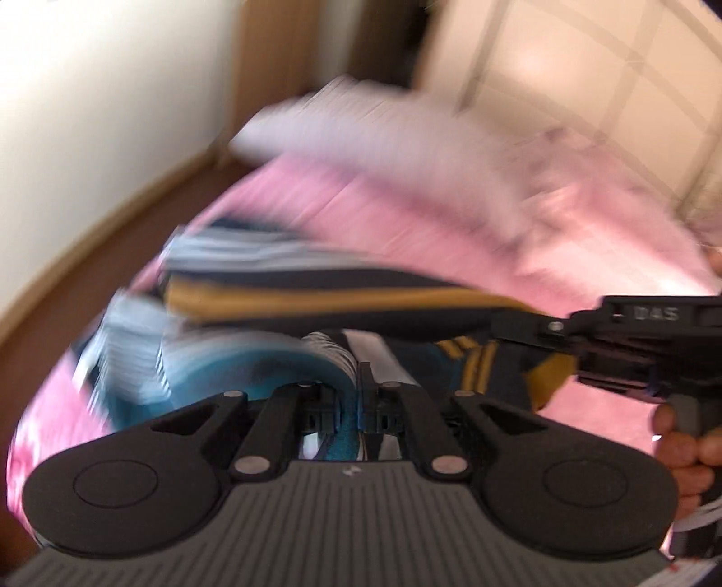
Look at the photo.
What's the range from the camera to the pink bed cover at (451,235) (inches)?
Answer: 25.5 in from the camera.
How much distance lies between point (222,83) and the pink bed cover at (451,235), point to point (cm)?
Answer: Looks like 159.9 cm.
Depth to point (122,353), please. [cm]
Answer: About 28.7 cm.
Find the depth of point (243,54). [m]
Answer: It's about 1.408 m away.
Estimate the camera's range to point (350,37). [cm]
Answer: Somewhere near 205.9 cm.
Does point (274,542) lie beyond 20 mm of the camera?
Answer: Yes.
